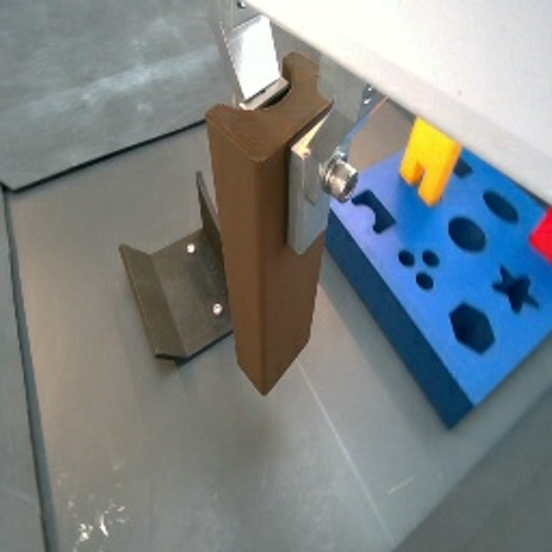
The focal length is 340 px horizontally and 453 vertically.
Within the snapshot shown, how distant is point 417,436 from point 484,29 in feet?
1.064

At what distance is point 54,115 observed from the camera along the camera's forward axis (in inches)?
18.40

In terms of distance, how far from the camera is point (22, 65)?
17.81 inches

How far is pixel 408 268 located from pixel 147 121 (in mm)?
406

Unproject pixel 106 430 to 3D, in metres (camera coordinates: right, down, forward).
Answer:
(-0.155, 0.110, 0.318)

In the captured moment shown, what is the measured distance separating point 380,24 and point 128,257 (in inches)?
13.80

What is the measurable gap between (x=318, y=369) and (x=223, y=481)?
125 mm

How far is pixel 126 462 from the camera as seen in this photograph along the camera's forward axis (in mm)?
306

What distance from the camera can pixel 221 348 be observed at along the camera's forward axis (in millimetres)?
362

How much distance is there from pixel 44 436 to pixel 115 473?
0.077 meters

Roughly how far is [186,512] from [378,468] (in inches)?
6.90

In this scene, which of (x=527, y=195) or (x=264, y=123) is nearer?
(x=264, y=123)

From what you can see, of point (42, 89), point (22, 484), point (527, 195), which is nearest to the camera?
point (22, 484)

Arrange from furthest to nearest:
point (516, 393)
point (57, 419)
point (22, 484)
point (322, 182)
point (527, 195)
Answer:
point (527, 195)
point (516, 393)
point (57, 419)
point (22, 484)
point (322, 182)

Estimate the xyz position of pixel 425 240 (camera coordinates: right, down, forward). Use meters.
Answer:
(0.175, -0.030, 0.376)

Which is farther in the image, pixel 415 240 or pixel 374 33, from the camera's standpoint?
pixel 415 240

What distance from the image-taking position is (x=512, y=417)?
337 millimetres

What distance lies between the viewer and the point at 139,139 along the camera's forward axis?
0.509m

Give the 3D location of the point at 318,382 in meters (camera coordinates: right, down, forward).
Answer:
(0.050, 0.083, 0.347)

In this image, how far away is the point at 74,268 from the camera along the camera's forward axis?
0.404 meters

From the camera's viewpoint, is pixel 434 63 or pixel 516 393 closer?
pixel 434 63

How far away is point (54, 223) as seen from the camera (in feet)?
1.432

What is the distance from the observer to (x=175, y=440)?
12.45 inches
